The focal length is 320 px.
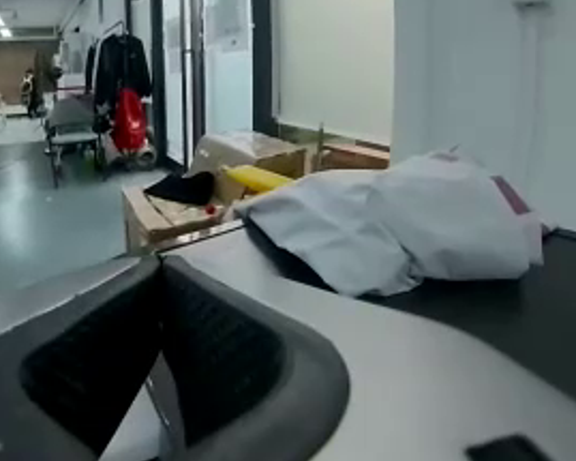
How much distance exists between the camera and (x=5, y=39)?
3693 mm

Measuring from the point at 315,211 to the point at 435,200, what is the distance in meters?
0.12

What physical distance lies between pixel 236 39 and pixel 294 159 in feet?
3.16

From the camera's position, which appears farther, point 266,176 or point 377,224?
point 266,176

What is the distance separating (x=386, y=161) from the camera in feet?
4.66

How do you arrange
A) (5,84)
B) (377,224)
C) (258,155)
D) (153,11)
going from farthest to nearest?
(5,84)
(153,11)
(258,155)
(377,224)

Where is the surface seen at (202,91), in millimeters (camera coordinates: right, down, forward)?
(-592, -999, 2180)

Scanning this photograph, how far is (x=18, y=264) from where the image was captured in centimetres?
143.2

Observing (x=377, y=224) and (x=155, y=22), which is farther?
(x=155, y=22)

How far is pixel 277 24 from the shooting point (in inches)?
60.87

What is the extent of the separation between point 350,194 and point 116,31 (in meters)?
3.05

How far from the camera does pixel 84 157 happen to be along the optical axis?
3.10 m

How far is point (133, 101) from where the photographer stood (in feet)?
8.21

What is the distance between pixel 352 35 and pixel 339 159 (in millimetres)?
554

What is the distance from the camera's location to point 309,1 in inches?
53.41

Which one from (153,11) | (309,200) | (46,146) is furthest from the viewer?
(46,146)

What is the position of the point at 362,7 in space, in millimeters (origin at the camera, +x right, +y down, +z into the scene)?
(383, -881, 1203)

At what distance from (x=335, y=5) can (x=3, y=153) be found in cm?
411.8

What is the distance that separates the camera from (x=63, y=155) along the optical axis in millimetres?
3105

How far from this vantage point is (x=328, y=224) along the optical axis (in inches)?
14.42

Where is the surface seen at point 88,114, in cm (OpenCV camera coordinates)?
(-188.0, -102.1, 257.0)

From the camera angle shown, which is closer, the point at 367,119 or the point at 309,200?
the point at 309,200

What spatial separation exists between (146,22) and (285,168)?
2665mm
